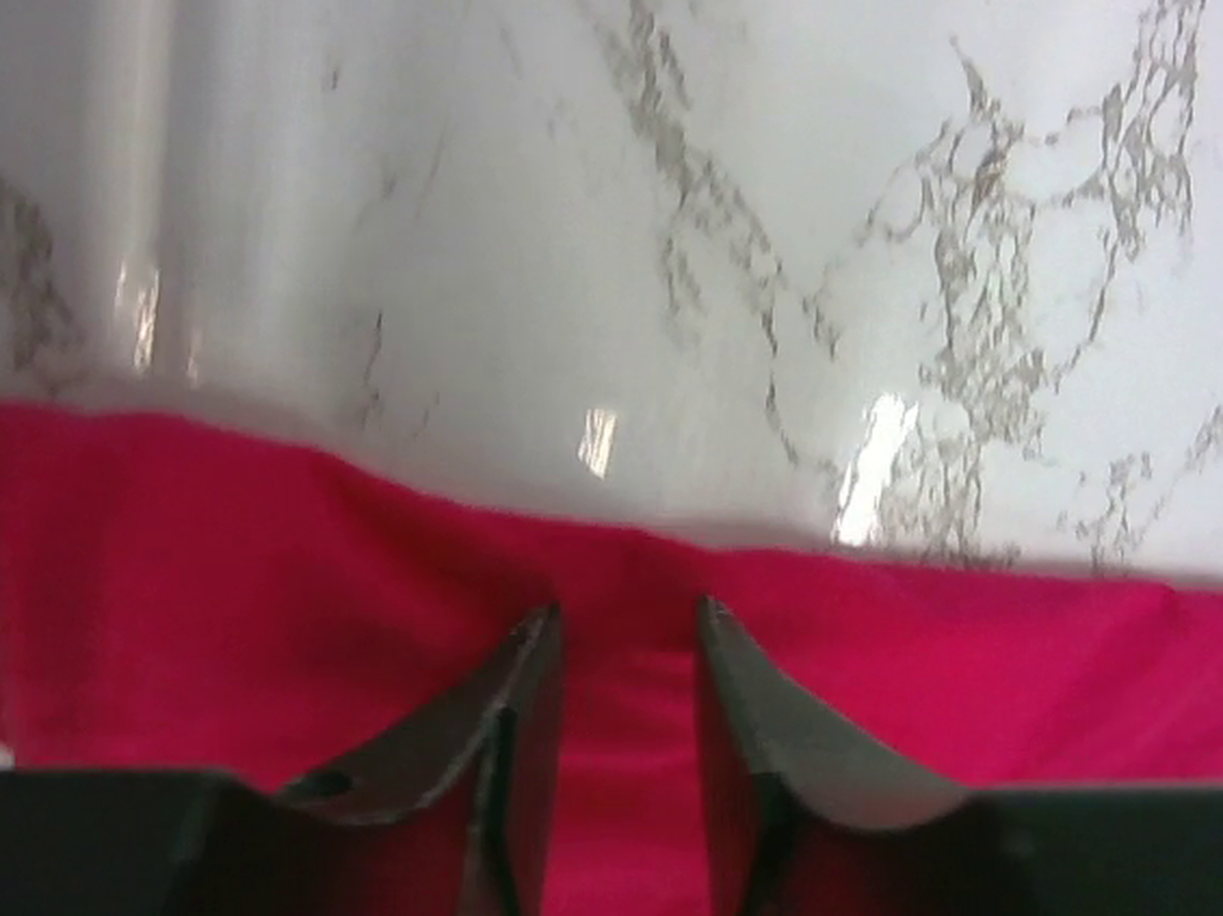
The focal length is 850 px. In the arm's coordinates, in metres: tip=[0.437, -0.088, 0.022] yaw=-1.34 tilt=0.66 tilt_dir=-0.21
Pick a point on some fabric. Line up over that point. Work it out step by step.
Fabric: pixel (176, 594)
Where the gripper would land: (621, 619)
Offset right in the picture ≈ -0.070 m
Offset up in the picture ≈ 0.013 m
Picture right, in the arm's axes = (cos(yaw), sin(yaw)) = (cos(-1.34), sin(-1.34)) = (0.229, -0.973)
Picture up, in the arm's axes = (-sin(yaw), cos(yaw)) = (0.973, 0.229)
Move = offset right × picture right + offset up × picture up = -0.070 × (0.229, -0.973) + 0.013 × (0.973, 0.229) = (-0.003, 0.071) m
Goal = tip + move = (0.437, -0.088) + (-0.003, 0.071) = (0.434, -0.017) m
Distance to move = √((-0.003)² + 0.071²) = 0.071 m
Lined up to begin with (within 0.02 m)? 0.071 ≥ 0.02, so no
